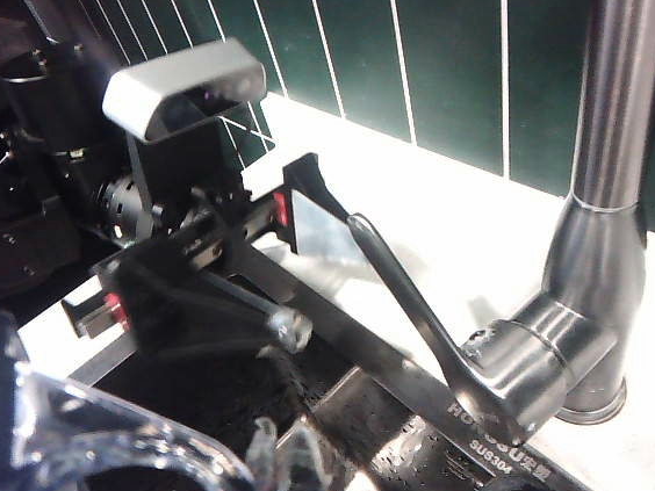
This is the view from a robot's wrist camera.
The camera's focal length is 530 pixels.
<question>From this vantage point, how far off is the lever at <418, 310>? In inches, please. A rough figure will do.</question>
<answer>Looks like 9 inches.</answer>
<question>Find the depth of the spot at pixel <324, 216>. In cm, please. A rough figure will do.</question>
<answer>It's roughly 28 centimeters from the lens.</answer>
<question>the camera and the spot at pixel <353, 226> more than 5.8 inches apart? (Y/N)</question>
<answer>Y</answer>
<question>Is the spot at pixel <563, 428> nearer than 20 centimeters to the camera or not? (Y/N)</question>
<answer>N</answer>
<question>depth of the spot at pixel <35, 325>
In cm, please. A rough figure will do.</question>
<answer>The spot at pixel <35, 325> sits about 44 centimeters away.</answer>
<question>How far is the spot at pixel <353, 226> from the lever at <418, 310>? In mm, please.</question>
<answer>Approximately 44 millimeters.</answer>
